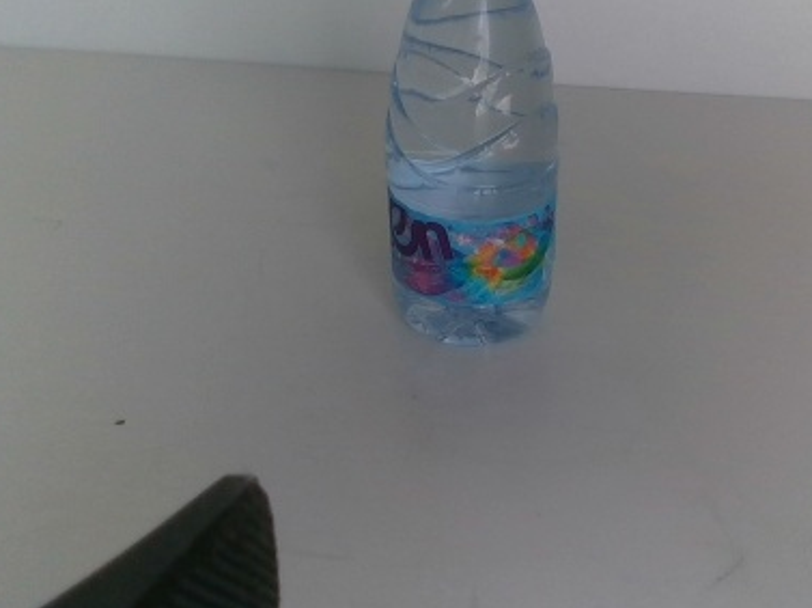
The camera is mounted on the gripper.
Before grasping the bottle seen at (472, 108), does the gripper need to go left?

yes

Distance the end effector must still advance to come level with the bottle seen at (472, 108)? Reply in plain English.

Ignoring sideways offset, the bottle seen at (472, 108) is ahead of the fingertips along the tool axis by 9.3 inches.

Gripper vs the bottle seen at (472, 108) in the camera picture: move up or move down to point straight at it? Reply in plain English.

To be aimed dead at the bottle seen at (472, 108), I should move in my camera view up.

